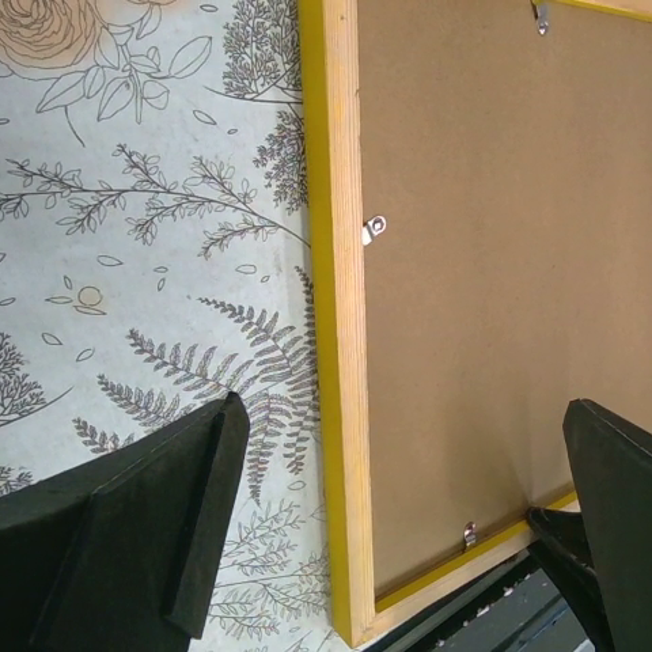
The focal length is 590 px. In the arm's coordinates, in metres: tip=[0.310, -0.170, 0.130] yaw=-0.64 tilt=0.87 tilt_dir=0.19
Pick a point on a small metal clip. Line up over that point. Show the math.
Small metal clip: at (472, 530)
Going straight down, the gripper lands at: (227, 316)
Offset right in the picture ≈ 0.137 m
Offset up in the picture ≈ -0.156 m
Picture right, in the arm's axes = (cos(yaw), sin(yaw)) = (cos(-0.64), sin(-0.64)) = (0.802, -0.597)
Picture up, in the arm's axes = (-sin(yaw), cos(yaw)) = (0.597, 0.802)
Move = offset right * picture right + offset up * picture up = 0.137 * (0.802, -0.597) + (-0.156) * (0.597, 0.802) = (0.017, -0.207) m
Target = tip + move = (0.310, -0.170) + (0.017, -0.207) = (0.327, -0.377) m
Length of the move = sqrt(0.017^2 + (-0.207)^2) = 0.208 m
Lined up already (within 0.02 m)? 0.208 >= 0.02, so no
